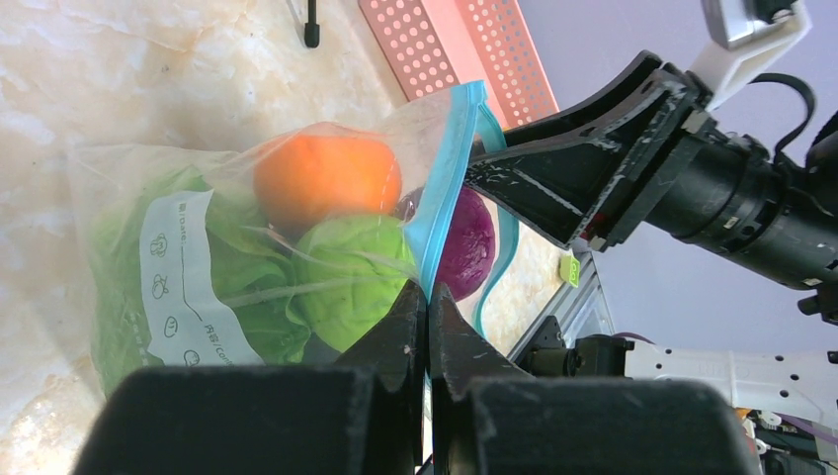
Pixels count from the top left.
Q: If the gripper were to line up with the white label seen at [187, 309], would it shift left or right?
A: left
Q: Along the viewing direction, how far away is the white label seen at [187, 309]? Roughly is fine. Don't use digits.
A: nineteen centimetres
